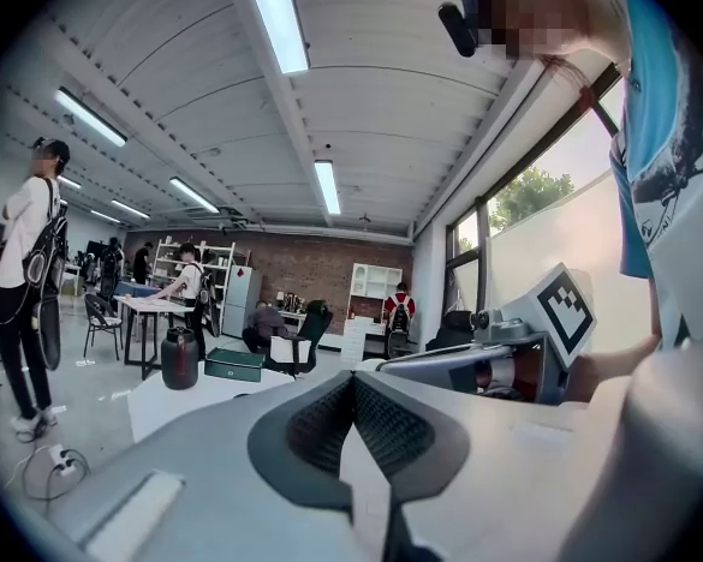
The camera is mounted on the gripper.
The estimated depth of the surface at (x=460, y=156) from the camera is 168 centimetres.
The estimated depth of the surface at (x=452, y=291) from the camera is 264 centimetres.
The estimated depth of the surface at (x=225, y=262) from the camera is 353 centimetres.
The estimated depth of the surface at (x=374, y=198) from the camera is 297 centimetres.
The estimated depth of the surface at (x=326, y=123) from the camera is 158 centimetres.
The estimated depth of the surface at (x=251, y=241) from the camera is 407 centimetres.
